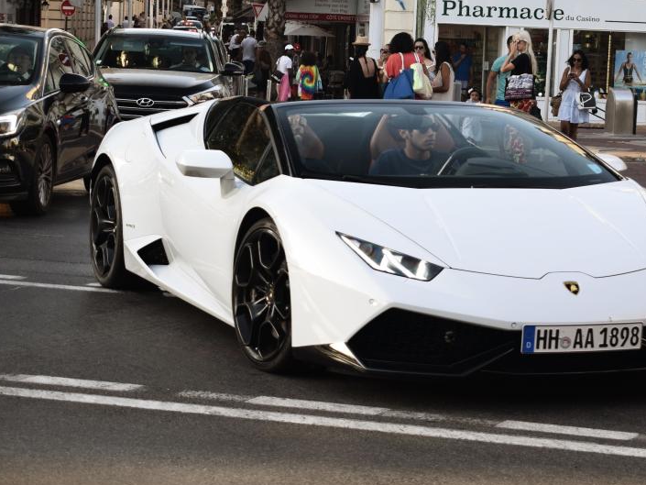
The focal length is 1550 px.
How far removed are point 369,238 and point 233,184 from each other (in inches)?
51.9

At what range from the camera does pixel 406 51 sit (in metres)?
16.9

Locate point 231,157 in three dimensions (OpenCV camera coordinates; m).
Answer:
(-0.45, -0.42, 7.70)

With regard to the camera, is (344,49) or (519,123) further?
(344,49)

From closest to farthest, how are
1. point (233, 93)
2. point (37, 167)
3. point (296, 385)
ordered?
point (296, 385) < point (37, 167) < point (233, 93)

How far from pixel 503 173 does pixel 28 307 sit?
112 inches

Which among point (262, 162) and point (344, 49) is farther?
point (344, 49)

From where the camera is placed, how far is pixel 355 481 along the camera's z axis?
512 centimetres

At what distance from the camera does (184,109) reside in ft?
29.1

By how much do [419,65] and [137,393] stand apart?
10756mm

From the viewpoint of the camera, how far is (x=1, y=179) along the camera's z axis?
12362 mm

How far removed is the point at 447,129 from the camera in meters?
7.43

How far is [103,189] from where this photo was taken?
30.1 feet

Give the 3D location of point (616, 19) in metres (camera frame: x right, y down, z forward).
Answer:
(7.67, -5.83, 40.30)

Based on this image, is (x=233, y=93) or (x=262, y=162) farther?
(x=233, y=93)

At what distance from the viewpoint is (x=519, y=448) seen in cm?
562

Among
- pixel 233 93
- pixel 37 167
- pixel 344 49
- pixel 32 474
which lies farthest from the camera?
pixel 344 49

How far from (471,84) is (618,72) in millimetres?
3974

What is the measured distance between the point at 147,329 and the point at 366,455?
8.61 ft

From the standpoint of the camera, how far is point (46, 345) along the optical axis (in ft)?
24.3

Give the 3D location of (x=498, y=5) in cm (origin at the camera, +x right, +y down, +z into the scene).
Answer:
(457, -614, 4008)

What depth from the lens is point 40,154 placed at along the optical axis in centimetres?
1295

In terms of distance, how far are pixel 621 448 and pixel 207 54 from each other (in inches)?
690
